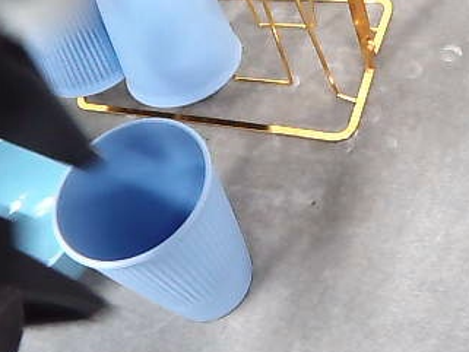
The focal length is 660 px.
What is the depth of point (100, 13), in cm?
42.6
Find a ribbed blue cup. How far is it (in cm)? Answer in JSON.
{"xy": [143, 216], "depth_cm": 37.0}
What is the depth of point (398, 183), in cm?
39.6
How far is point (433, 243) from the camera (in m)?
0.368
